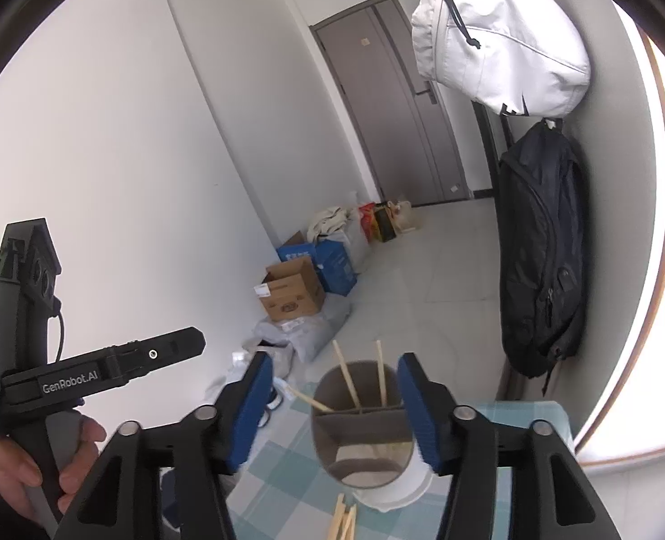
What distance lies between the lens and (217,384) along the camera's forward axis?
106.4 centimetres

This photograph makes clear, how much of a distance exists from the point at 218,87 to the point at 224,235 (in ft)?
2.842

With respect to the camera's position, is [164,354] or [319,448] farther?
[319,448]

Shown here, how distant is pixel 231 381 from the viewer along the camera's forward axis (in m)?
0.984

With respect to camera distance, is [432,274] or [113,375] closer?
[113,375]

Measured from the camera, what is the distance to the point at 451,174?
2178mm

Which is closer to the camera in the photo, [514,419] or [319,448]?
[319,448]

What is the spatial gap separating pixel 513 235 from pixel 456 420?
389 mm

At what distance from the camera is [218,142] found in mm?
1202

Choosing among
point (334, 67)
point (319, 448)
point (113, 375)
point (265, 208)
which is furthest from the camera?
point (334, 67)

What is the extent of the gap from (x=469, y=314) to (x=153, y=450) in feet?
3.931

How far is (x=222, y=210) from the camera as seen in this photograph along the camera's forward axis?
122.1 centimetres

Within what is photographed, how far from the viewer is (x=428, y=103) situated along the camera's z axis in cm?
190.8

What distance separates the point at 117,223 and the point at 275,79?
144.8cm

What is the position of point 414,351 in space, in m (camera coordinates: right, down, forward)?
(0.321, 0.317, 1.022)

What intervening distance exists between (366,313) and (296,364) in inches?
16.57

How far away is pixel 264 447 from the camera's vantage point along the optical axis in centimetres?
39.6

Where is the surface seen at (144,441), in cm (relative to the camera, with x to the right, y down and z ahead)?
(-6.1, 5.3, 6.1)

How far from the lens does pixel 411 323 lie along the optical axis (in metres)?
1.170

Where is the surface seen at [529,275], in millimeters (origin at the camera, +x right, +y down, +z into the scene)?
(294, 4, 339)

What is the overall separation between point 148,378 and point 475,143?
102.89 inches

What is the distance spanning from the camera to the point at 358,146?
93.64 inches

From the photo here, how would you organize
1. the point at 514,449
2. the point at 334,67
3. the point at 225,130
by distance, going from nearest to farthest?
the point at 514,449 < the point at 225,130 < the point at 334,67
